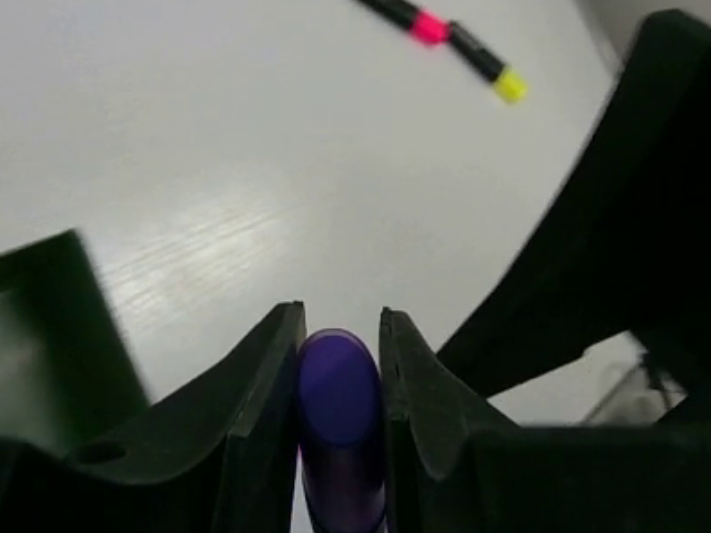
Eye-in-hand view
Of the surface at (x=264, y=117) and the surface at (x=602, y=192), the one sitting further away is the surface at (x=264, y=117).
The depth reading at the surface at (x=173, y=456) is 7.4 centimeters.
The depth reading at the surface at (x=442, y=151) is 64.9 centimeters.
